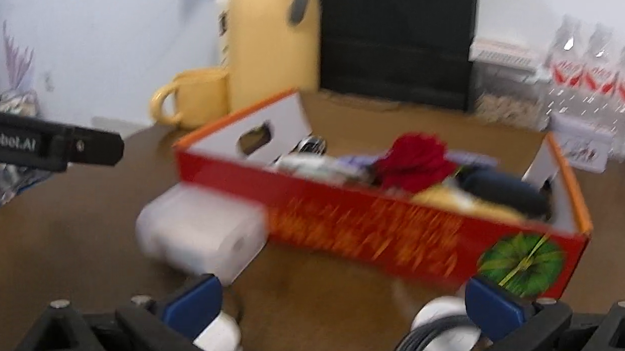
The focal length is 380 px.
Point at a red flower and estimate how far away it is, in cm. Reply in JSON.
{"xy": [415, 163], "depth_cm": 26.4}
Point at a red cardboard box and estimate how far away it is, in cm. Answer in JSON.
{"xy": [423, 242], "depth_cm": 24.3}
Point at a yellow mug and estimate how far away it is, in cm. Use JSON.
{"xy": [200, 92], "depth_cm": 52.1}
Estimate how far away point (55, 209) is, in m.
0.321
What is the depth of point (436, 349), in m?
0.198
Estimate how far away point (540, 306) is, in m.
0.088
